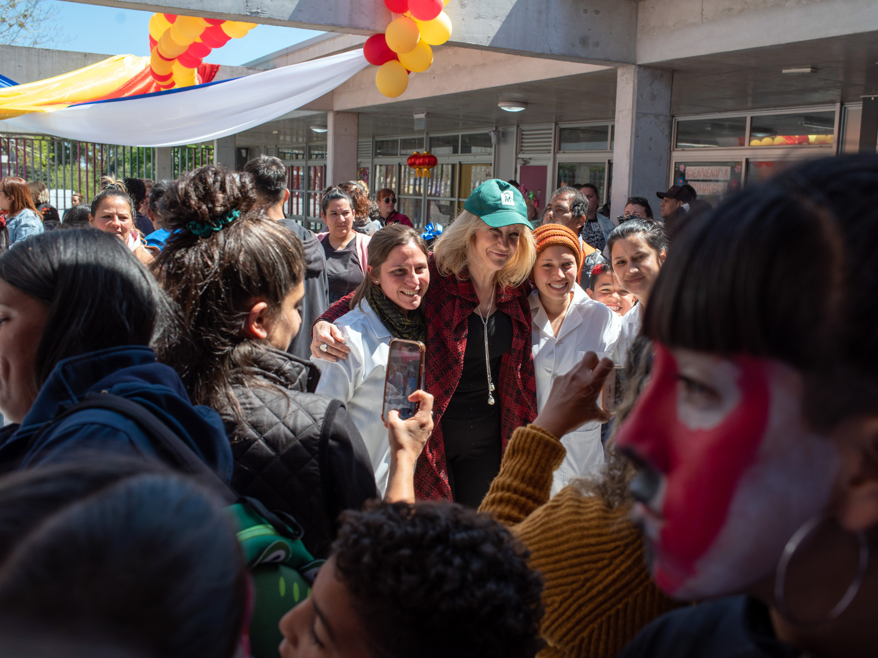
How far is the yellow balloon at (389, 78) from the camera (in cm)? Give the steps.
Opposite edges: (392, 59), (392, 97)
Actual size ~ 32.3 cm
Apparent size = 97 - 59 = 38 px
Focal length ~ 740 px
Distance = focal length * actual size / apparent size = 740 * 32.3 / 38 = 629.0 cm
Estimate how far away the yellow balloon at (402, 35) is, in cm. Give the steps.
Opposite edges: (402, 15), (402, 53)
Actual size ~ 30.8 cm
Apparent size = 53 - 15 = 38 px
Distance = focal length * actual size / apparent size = 740 * 30.8 / 38 = 599.8 cm
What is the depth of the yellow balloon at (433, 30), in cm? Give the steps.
Opposite edges: (419, 35), (451, 24)
Actual size ~ 28.2 cm
Apparent size = sqrt((451 - 419)**2 + (35 - 24)**2) = 34 px
Distance = focal length * actual size / apparent size = 740 * 28.2 / 34 = 613.8 cm
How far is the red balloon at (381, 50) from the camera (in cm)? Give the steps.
Opposite edges: (369, 37), (385, 62)
Actual size ~ 25.9 cm
Apparent size = sqrt((385 - 369)**2 + (62 - 37)**2) = 30 px
Distance = focal length * actual size / apparent size = 740 * 25.9 / 30 = 638.9 cm
